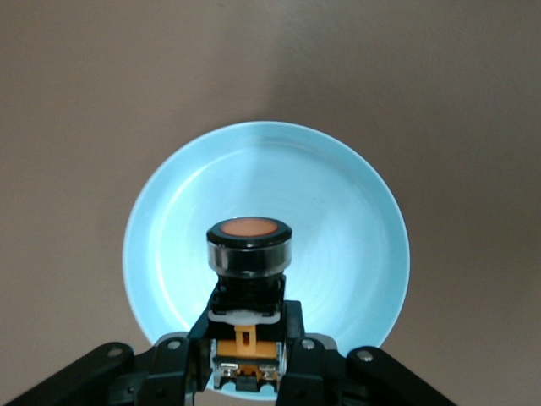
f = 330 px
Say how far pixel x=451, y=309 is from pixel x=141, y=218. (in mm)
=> 225
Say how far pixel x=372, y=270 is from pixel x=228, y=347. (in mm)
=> 129
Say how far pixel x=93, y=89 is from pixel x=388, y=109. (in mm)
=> 198
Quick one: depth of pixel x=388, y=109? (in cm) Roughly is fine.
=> 22
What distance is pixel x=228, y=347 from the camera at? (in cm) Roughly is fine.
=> 13
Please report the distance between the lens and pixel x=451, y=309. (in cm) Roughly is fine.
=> 23
